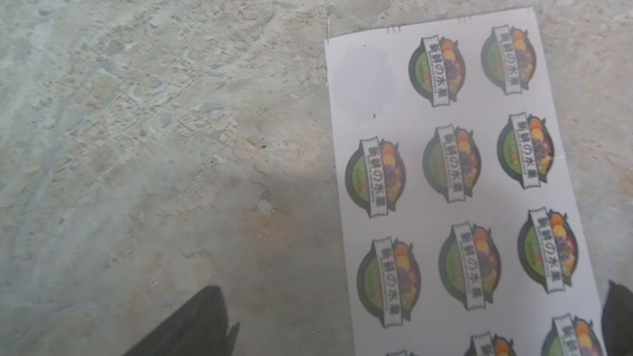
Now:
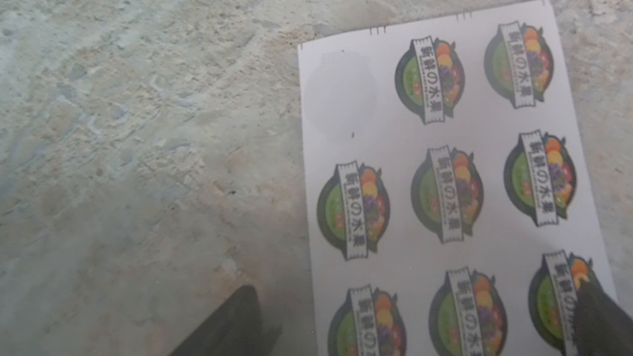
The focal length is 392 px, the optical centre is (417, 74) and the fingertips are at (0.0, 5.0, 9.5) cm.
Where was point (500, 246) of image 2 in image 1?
[494, 205]
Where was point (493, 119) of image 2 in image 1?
[488, 103]
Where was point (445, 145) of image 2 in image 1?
[450, 124]
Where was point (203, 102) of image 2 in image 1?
[232, 72]
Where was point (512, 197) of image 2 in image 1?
[503, 166]
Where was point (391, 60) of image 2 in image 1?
[405, 54]
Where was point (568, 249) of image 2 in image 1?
[548, 206]
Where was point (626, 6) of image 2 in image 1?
out of view
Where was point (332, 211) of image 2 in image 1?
[358, 178]
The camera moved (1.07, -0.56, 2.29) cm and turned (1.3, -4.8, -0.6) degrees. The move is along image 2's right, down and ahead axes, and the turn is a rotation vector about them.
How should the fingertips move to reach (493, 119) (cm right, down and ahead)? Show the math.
Same point in image 1: (488, 103)
Lens distortion: small, but non-square pixels can throw off triangulation
Depth by eye ≈ 10.5 cm
Right of the camera = (x - centre x) · depth / focal length = (493 - 417) · 10.5 / 392 = 2.0 cm
Down from the camera = (y - centre y) · depth / focal length = (119 - 74) · 10.5 / 392 = 1.2 cm
From the fingertips = (right, down, depth) - fingertips = (2.0, 1.2, 10.5) - (0.0, 5.0, 9.5) = (2.0, -3.8, 1.0) cm
Between the fingers? no
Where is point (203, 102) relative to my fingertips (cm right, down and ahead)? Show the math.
Same point in image 1: (232, 72)
Lens distortion: small
Corrected for the turn = (232, 72) rotated by (-1.3, 4.8, 0.6) degrees = (271, 79)
Shift in x = 271 - 203 = 68 px
Pixels from centre = 271 - 417 = -146 px
Depth = (focal length · move right - pixels from centre · move ahead) / shift = (392 · 1.07 - (-146) · 2.29) / 68 = (419.44 - (-334.34)) / 68 = 753.78 / 68 = 11.1 cm
Right of the camera = (x - centre x) · depth / focal length = (203 - 417) · 11.1 / 392 = -6.1 cm
Down from the camera = (y - centre y) · depth / focal length = (102 - 74) · 11.1 / 392 = 0.8 cm
From the fingertips = (right, down, depth) - fingertips = (-6.1, 0.8, 11.1) - (0.0, 5.0, 9.5) = (-6.1, -4.2, 1.6) cm
Between the fingers? no
